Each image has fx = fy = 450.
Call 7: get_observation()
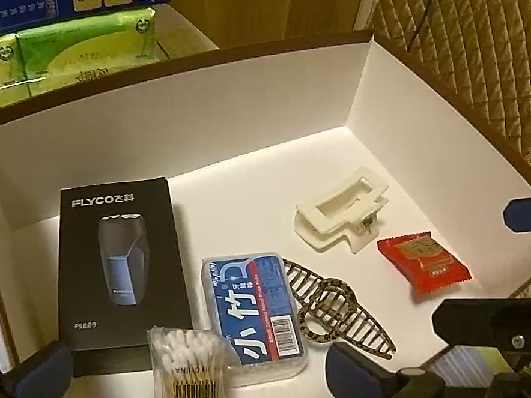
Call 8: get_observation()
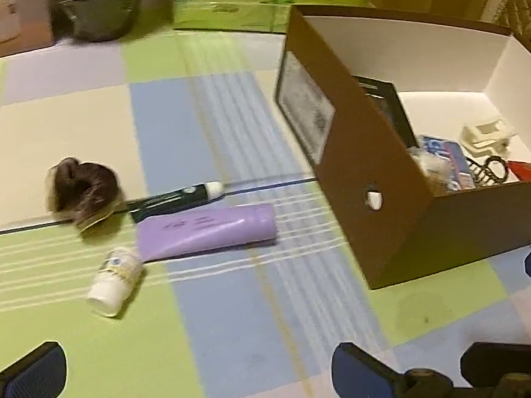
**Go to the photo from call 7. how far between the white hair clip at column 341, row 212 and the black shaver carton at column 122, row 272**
It comes to 0.181 m.

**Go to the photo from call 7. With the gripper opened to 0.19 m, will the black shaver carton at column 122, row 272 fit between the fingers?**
Yes

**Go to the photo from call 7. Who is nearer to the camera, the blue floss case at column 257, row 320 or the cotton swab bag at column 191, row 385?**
That's the cotton swab bag.

